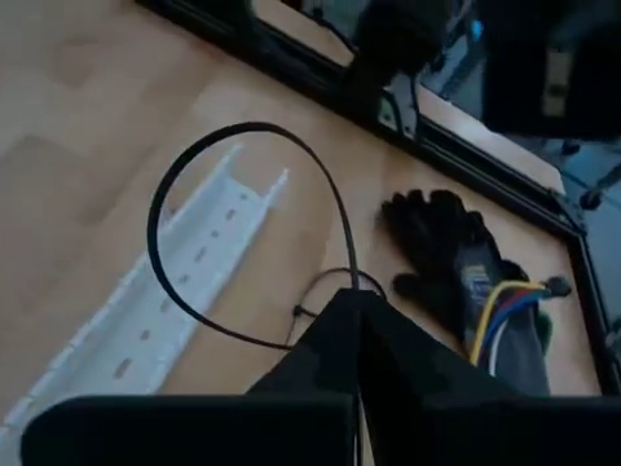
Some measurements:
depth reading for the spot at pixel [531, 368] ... 389mm
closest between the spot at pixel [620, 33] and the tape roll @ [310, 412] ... not visible
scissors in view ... no
